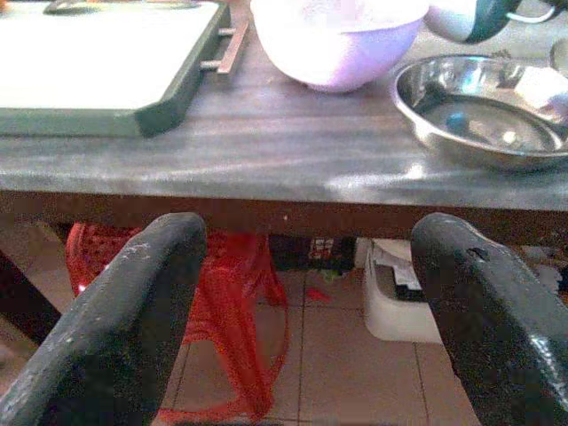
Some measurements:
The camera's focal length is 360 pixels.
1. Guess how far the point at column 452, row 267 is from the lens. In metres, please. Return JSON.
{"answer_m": 0.079}
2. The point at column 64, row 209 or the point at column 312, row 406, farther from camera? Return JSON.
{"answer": "point at column 312, row 406"}
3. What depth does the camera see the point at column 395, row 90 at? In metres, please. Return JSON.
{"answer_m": 0.253}
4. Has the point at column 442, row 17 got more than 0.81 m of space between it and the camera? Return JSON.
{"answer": false}
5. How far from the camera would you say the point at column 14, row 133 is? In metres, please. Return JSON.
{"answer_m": 0.264}
